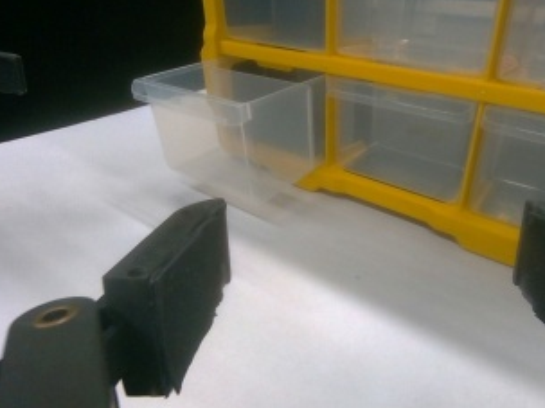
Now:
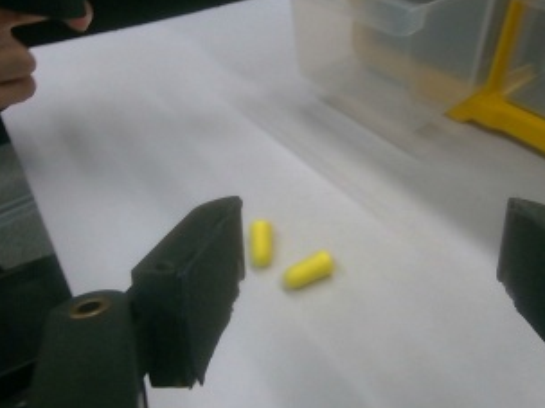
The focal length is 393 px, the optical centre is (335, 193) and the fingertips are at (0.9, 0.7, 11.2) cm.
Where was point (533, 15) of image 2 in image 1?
[350, 105]
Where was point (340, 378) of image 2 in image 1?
out of view
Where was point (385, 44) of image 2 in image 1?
[235, 135]
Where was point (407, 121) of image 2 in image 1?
[259, 193]
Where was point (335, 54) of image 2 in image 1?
[201, 149]
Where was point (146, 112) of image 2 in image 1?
[15, 214]
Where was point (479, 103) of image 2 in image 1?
[323, 173]
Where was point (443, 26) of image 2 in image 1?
[271, 116]
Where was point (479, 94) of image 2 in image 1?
[321, 166]
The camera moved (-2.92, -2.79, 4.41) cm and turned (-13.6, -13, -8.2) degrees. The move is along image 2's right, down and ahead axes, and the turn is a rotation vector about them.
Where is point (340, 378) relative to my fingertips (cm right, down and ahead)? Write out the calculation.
In image 1: out of view, so can't triangulate
Depth ≈ 16.4 cm
Right of the camera = (x − centre x) × depth ÷ focal length = (340 − 335) × 16.4 ÷ 393 = 0.2 cm
Down from the camera = (y − centre y) × depth ÷ focal length = (378 − 193) × 16.4 ÷ 393 = 7.7 cm
Offset = (right, down, depth) − fingertips = (0.2, 7.7, 16.4) − (0.9, 0.7, 11.2) = (-0.7, 7.0, 5.2) cm
Between the fingers? no
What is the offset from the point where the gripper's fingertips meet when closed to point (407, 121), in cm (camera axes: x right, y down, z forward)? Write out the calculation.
In image 1: (259, 193)
Lens distortion: small
Corrected for the turn = (259, 193) rotated by (13.6, 13, 8.2) degrees = (356, 94)
Shift in x = 356 − 407 = -51 px
Pixels from centre = 356 − 335 = 21 px
Depth = (focal length × move right − pixels from centre × move ahead) ÷ shift = (393 × (-2.92) − 21 × 4.41) ÷ (-51) = (-1147.56 − 92.61) ÷ (-51) = -1240.17 ÷ (-51) = 24.3 cm
Right of the camera = (x − centre x) × depth ÷ focal length = (407 − 335) × 24.3 ÷ 393 = 4.5 cm
Down from the camera = (y − centre y) × depth ÷ focal length = (121 − 193) × 24.3 ÷ 393 = -4.5 cm
Offset = (right, down, depth) − fingertips = (4.5, -4.5, 24.3) − (0.9, 0.7, 11.2) = (3.6, -5.2, 13.1) cm
Between the fingers? no
